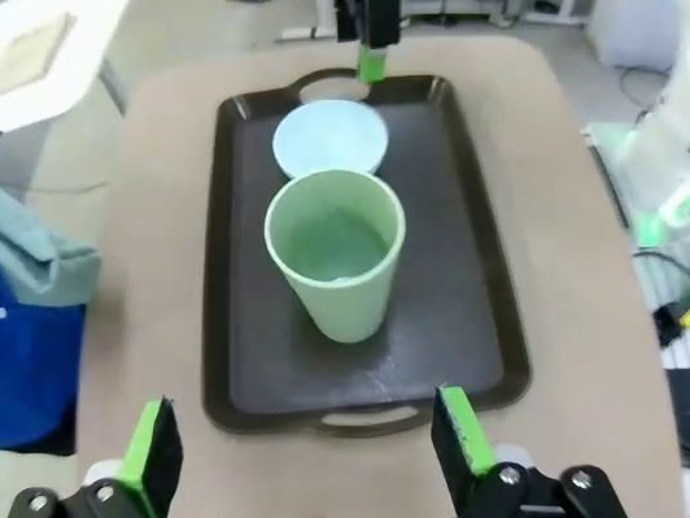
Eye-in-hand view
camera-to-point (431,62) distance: 59.5 centimetres
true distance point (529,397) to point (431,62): 44.3 centimetres
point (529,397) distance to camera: 39.4 centimetres
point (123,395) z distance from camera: 41.6 centimetres
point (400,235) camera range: 28.9 centimetres
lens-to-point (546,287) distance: 44.1 centimetres
